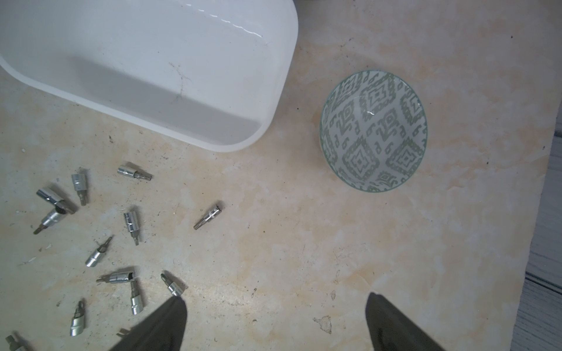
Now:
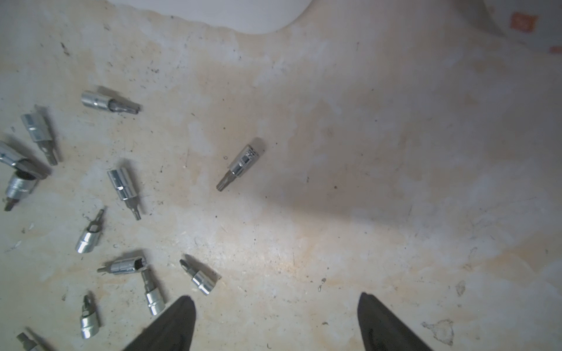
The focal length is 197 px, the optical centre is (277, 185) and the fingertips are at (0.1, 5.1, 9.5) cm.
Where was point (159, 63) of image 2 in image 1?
[169, 154]
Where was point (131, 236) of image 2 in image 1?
[127, 256]
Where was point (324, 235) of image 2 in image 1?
[256, 260]
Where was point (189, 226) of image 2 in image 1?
[171, 251]
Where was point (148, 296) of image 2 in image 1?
[133, 300]
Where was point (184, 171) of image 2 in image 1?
[173, 216]
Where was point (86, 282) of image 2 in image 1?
[81, 291]
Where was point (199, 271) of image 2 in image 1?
[173, 282]
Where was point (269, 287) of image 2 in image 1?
[220, 294]
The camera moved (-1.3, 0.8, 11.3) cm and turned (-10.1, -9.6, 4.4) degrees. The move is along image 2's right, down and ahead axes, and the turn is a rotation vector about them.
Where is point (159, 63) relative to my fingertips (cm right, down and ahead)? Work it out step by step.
In image 1: (169, 154)
Lens distortion: small
Without the rotation = (169, 154) rotated by (10.1, 9.6, -4.4) degrees = (202, 128)
Disparity in y = 128 - 63 = 65 px
Pixels from centre = 128 - 185 = -57 px
Depth = (focal length * move down - pixels from centre * move ahead) / disparity = (197 * 0.8 - (-57) * 11.3) / 65 = (157.6 - (-644.1)) / 65 = 801.7 / 65 = 12.3 cm
Right of the camera ~ -7.4 cm
Down from the camera ~ -7.1 cm
From the fingertips = (right, down, depth) - fingertips = (-7.4, -7.1, 12.3) - (0.1, 5.1, 9.5) = (-7.5, -12.2, 2.8) cm
Would closing now pinch that exact spot? no
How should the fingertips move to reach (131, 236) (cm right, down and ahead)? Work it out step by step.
In image 1: (127, 256)
Lens distortion: small
Without the rotation = (127, 256) rotated by (10.1, 9.6, -4.4) degrees = (183, 222)
Disparity in x = 183 - 131 = 52 px
Pixels from centre = 183 - 277 = -94 px
Depth = (focal length * move right - pixels from centre * move ahead) / disparity = (197 * (-1.3) - (-94) * 11.3) / 52 = (-256.1 - (-1062.2)) / 52 = 806.1 / 52 = 15.5 cm
Right of the camera ~ -11.5 cm
Down from the camera ~ 3.7 cm
From the fingertips = (right, down, depth) - fingertips = (-11.5, 3.7, 15.5) - (0.1, 5.1, 9.5) = (-11.6, -1.4, 6.0) cm
Would closing now pinch that exact spot? no
